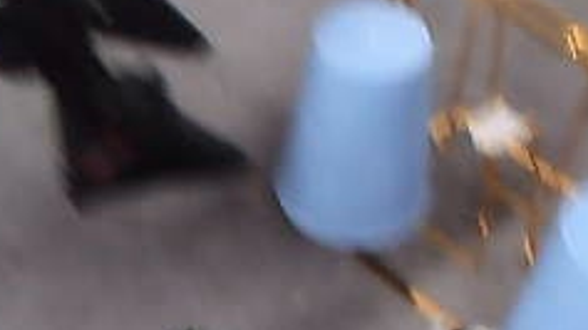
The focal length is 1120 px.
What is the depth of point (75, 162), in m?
0.487
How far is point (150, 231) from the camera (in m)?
0.626
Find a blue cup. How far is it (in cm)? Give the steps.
Position in the image: (356, 160)
Opposite edges: (292, 121), (428, 124)
Size in pixels = sqrt((428 - 292)**2 + (124 - 121)**2) = 136 px
True size ~ 6.7 cm
Depth = focal length * true size / size in pixels = 1120 * 6.7 / 136 = 55.2 cm
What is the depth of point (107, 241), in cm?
61.9
